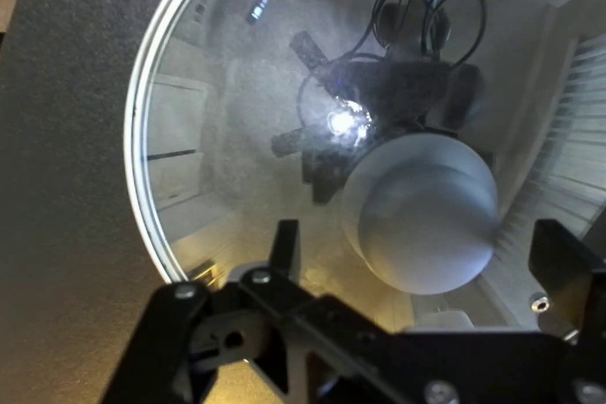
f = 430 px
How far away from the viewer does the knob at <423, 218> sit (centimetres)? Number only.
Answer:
14.5
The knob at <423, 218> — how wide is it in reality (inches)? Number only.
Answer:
2.3
